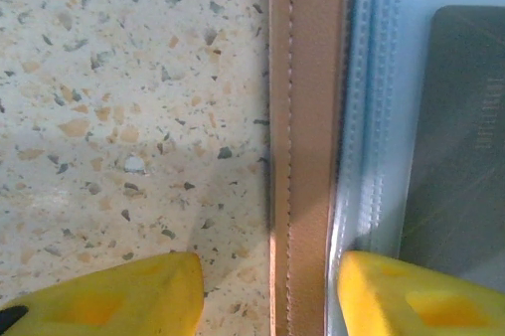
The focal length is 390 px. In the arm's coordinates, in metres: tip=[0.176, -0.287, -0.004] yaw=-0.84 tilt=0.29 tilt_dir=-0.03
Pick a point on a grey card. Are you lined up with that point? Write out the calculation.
Grey card: at (502, 148)
Going straight down, the gripper lands at: (268, 269)
Offset right in the picture ≈ 0.049 m
Offset up in the picture ≈ 0.032 m
Picture right, in the arm's axes = (cos(yaw), sin(yaw)) = (cos(-0.84), sin(-0.84)) = (0.667, -0.745)
Picture up, in the arm's axes = (-sin(yaw), cos(yaw)) = (0.745, 0.667)
Move = offset right × picture right + offset up × picture up = 0.049 × (0.667, -0.745) + 0.032 × (0.745, 0.667) = (0.057, -0.015) m
Target = tip + move = (0.176, -0.287) + (0.057, -0.015) = (0.233, -0.302) m
Distance to move = √(0.057² + (-0.015)²) = 0.059 m
Lined up (within 0.02 m)? 0.059 ≥ 0.02, so no
